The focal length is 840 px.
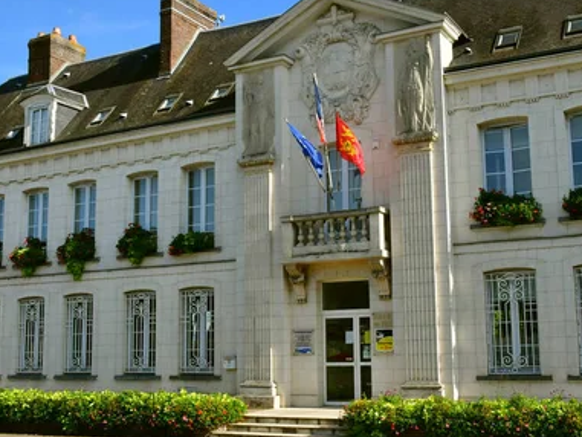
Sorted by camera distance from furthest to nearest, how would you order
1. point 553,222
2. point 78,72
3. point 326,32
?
point 78,72 > point 326,32 > point 553,222

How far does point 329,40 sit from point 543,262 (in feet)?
20.8

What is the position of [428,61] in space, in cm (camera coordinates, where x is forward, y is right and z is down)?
(1597, 264, -301)

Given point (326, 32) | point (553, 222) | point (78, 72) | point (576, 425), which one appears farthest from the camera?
point (78, 72)

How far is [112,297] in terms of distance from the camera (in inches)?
776

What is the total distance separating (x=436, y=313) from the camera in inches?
595

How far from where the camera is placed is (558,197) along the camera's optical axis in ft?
48.3

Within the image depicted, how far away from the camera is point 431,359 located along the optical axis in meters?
15.0

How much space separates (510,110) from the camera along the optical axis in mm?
15341

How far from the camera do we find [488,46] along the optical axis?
1641 cm

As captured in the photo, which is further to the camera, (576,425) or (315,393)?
(315,393)

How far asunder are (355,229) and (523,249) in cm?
314

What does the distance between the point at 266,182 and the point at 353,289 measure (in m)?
2.87

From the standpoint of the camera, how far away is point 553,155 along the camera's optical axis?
14.9m

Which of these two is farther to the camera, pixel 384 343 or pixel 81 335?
pixel 81 335

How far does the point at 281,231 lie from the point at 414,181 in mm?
2898

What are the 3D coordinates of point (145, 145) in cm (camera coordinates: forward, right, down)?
(1991, -340, -170)

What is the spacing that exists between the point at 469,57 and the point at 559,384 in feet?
21.2

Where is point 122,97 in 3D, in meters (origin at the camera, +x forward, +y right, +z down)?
(22.40, -4.42, -3.20)

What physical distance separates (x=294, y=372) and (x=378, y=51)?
6.62m

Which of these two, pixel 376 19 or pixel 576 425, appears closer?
pixel 576 425

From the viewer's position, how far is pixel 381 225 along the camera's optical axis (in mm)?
15598

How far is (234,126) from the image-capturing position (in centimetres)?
1856
